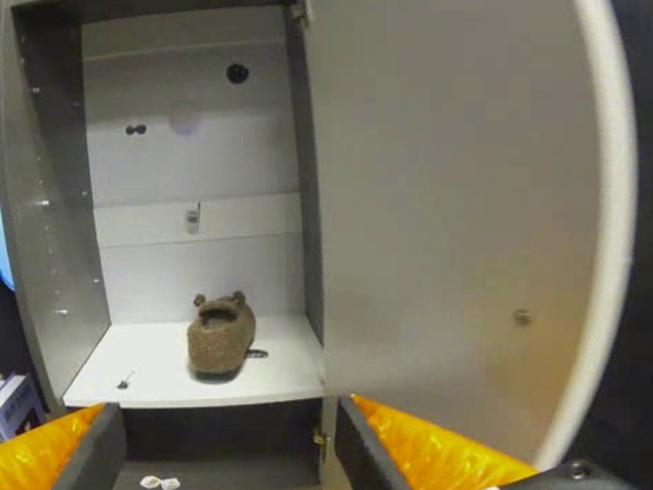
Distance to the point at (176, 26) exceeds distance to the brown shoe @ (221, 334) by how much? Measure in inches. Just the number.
3.6

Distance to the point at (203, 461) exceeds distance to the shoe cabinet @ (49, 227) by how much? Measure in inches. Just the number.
4.3

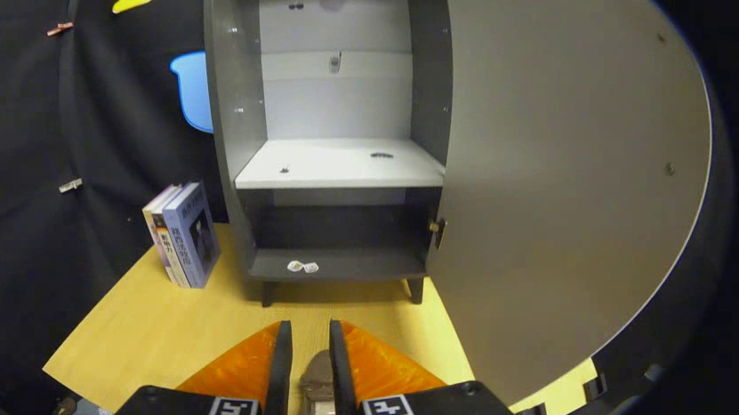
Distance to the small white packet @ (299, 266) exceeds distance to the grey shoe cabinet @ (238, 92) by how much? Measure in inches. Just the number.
1.5

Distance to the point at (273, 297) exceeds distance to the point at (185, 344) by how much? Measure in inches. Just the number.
2.8

